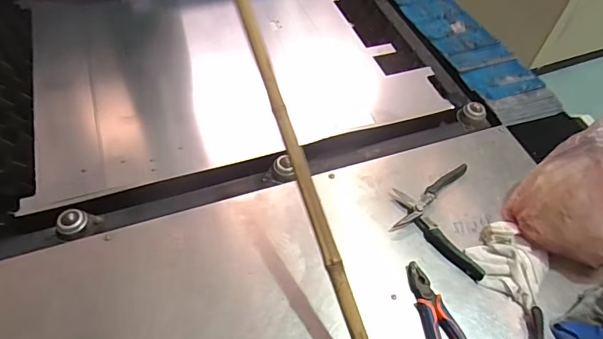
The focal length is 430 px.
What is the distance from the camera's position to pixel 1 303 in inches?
23.96

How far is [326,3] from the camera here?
1.06 metres

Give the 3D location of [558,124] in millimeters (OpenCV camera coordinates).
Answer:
(529, -92, 889)

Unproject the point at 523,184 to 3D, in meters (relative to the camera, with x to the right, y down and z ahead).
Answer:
(0.382, 0.027, 0.739)

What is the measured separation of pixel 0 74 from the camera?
0.88 m

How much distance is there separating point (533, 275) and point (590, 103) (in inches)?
67.51

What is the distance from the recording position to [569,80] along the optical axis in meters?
2.03

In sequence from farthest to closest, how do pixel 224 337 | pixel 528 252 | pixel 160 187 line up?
1. pixel 160 187
2. pixel 528 252
3. pixel 224 337

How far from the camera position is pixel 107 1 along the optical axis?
3.499 feet

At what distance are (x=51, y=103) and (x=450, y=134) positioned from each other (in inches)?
30.37

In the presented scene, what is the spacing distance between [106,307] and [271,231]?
26.7 cm

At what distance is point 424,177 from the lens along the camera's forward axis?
31.00 inches

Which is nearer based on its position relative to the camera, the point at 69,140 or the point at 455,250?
the point at 455,250

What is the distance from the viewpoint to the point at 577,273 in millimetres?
710

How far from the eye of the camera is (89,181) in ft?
2.46

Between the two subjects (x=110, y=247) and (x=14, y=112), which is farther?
(x=14, y=112)

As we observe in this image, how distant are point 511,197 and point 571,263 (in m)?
0.14

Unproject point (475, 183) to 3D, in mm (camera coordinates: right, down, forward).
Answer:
(319, 26, 787)

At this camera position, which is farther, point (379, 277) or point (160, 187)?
point (160, 187)

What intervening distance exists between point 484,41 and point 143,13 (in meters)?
0.85

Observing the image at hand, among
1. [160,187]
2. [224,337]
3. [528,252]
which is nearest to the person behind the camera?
[224,337]

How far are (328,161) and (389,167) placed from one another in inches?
4.67

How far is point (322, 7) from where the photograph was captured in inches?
41.34
